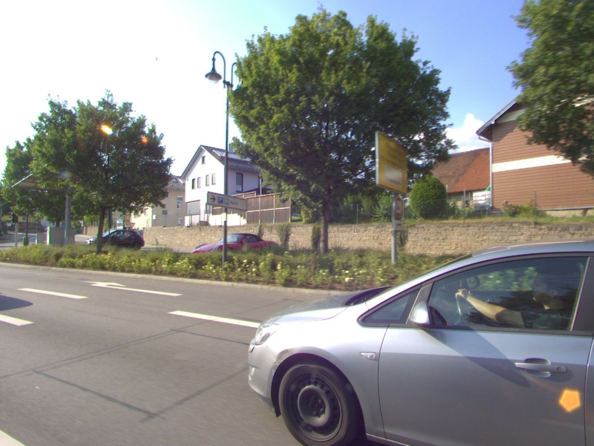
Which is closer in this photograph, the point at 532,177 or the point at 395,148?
the point at 395,148

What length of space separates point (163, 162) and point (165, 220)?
45.5 m

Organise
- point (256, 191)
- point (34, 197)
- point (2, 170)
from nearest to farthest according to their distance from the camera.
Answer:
1. point (2, 170)
2. point (34, 197)
3. point (256, 191)

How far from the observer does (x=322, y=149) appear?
471 inches

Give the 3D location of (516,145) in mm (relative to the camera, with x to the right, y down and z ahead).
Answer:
(11643, -3961, 19893)

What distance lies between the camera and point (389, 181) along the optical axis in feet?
33.8

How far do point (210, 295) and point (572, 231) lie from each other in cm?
1441

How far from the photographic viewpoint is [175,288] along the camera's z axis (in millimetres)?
10281

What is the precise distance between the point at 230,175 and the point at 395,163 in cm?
3570

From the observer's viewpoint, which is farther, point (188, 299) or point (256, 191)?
point (256, 191)

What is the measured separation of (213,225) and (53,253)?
19289 millimetres

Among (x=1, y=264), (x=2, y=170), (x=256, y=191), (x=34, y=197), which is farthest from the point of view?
(x=256, y=191)

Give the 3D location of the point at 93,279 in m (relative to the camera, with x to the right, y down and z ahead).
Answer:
(-6.79, 1.80, 12.37)

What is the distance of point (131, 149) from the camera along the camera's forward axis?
16796mm

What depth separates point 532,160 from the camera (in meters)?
19.3

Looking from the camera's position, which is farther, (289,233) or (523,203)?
(289,233)

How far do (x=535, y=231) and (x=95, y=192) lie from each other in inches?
759

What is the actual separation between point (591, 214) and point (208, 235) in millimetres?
29587

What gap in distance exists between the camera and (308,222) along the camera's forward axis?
92.8 feet

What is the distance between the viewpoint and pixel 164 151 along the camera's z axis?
66.1 ft

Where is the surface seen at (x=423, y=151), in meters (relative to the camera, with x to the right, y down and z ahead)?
(3.88, -2.11, 11.51)

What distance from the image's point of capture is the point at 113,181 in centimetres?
1821

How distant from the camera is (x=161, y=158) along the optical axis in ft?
61.0
